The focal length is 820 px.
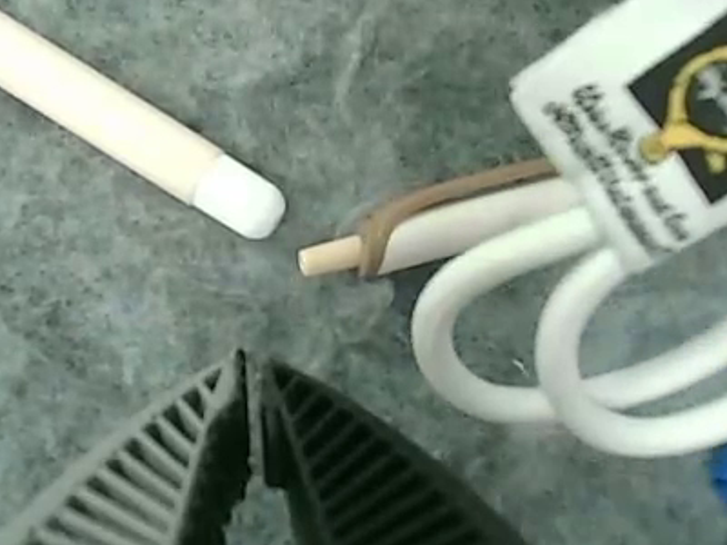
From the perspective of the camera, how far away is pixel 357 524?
0.094m

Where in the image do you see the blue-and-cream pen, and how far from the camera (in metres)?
(62, 86), 0.179 metres

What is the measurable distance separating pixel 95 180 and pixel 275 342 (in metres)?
0.056

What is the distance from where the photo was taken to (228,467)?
11.4 cm

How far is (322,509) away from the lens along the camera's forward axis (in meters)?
0.096

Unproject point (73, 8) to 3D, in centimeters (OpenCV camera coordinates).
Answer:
(-6.8, -6.2, 19.3)

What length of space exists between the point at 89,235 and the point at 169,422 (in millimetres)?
84

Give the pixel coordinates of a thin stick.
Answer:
[480, 211]

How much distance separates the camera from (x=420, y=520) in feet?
0.307

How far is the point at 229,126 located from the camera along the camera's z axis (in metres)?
0.191

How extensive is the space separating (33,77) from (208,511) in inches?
4.70

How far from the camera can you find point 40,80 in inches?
7.08

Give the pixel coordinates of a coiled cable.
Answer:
[429,331]

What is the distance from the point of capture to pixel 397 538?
0.090 metres

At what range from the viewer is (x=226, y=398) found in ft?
0.390

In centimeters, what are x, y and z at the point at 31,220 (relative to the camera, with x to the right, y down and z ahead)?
(-7.5, -1.2, 18.4)
